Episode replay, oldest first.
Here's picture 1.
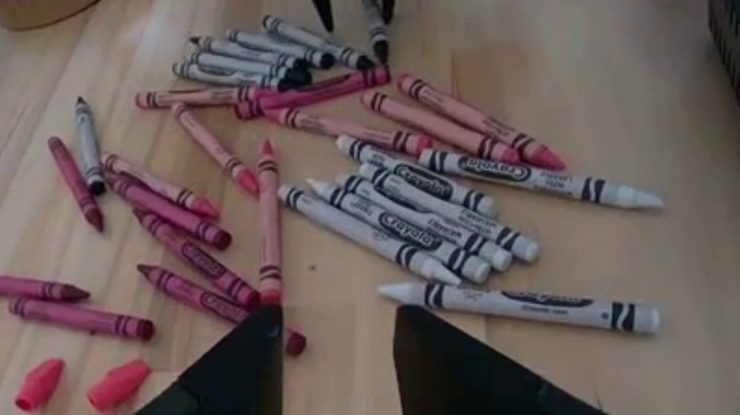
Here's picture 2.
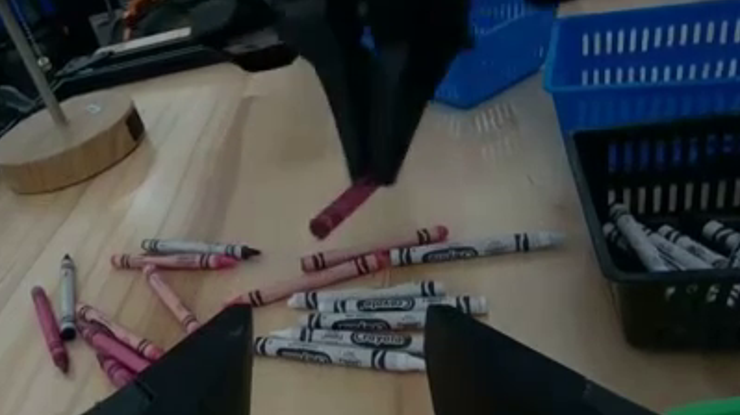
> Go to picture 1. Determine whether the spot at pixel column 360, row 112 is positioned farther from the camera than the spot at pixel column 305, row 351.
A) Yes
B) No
A
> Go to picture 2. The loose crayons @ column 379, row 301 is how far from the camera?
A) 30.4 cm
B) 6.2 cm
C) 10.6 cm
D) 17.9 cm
A
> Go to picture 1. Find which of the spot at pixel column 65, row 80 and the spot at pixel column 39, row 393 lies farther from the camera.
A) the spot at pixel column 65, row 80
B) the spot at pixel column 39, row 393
A
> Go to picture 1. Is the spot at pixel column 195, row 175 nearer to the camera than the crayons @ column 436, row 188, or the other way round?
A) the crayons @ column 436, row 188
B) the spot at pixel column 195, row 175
A
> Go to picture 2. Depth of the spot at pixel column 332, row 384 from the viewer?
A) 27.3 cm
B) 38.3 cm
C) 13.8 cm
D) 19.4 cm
A
